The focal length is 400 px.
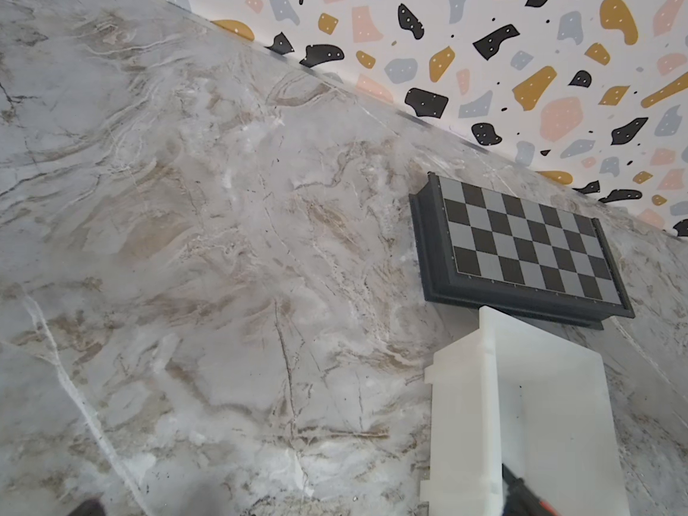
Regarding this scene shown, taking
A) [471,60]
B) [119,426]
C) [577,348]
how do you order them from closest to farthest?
[119,426] → [577,348] → [471,60]

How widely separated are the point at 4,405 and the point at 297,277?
0.731ft

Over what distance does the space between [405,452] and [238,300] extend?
0.178 metres

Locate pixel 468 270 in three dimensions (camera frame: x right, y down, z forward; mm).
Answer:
(116, 14, 397)

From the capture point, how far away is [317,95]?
1.569 feet

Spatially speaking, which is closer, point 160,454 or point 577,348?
point 160,454

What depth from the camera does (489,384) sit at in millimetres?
282

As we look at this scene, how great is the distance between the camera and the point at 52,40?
0.356m

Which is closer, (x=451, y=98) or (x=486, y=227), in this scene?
(x=486, y=227)

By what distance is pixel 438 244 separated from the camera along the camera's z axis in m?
0.404

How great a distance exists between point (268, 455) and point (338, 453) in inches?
2.17

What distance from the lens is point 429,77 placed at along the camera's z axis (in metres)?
0.536

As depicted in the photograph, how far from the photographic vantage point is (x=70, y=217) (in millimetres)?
291

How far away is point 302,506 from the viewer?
0.883ft

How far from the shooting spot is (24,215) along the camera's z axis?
0.908 ft

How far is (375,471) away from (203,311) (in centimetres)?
17.8

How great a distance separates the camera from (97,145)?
32.9 cm

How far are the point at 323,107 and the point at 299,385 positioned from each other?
30.2cm

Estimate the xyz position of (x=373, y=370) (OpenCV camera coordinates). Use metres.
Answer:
(0.024, 0.092, 0.344)

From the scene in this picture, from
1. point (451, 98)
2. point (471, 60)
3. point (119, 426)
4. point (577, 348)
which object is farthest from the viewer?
point (451, 98)

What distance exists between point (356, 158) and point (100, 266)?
0.282 metres

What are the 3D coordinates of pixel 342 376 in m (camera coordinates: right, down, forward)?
(-0.002, 0.094, 0.329)

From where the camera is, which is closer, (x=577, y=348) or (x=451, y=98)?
(x=577, y=348)
